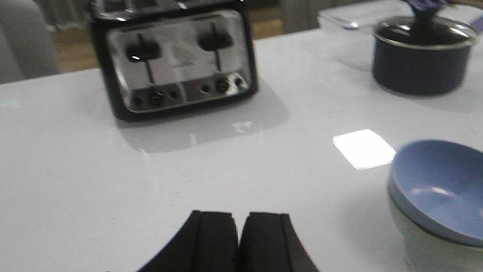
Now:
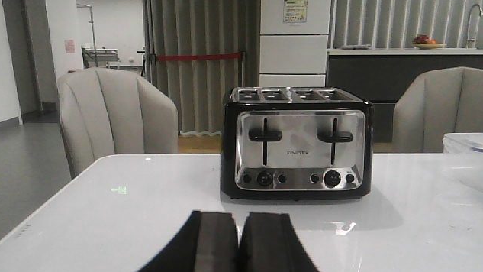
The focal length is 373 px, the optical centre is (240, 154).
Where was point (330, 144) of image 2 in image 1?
[213, 52]
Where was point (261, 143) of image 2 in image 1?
[141, 62]
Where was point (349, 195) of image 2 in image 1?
[240, 98]
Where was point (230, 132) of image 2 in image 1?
[104, 54]
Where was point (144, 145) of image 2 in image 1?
[16, 59]
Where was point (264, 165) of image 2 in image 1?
[151, 84]
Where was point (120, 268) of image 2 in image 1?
[25, 229]
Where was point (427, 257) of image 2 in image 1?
[309, 147]
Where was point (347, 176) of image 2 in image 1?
[235, 81]
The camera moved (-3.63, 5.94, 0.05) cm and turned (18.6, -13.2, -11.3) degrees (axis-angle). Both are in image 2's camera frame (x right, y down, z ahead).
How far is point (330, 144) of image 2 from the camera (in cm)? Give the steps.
Match in image 1: (213, 52)
Lens distortion: small
Without the rotation = (213, 52) rotated by (-18.6, 13.2, 11.3) degrees = (307, 180)
Shift in y = 180 - 144 = 36 px
Pixels from centre = 180 - 154 = 26 px
Depth = (focal length · move down - pixels from centre · move ahead) / shift = (373 · 5.94 - 26 · 0.05) / 36 = (2215.62 - 1.3) / 36 = 2214.32 / 36 = 61.5 cm
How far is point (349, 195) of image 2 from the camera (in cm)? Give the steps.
Match in image 1: (240, 98)
Lens distortion: small
Without the rotation = (240, 98) rotated by (-18.6, 13.2, 11.3) degrees = (327, 230)
Shift in y = 230 - 195 = 35 px
Pixels from centre = 230 - 154 = 76 px
Depth = (focal length · move down - pixels from centre · move ahead) / shift = (373 · 5.94 - 76 · 0.05) / 35 = (2215.62 - 3.8) / 35 = 2211.82 / 35 = 63.2 cm
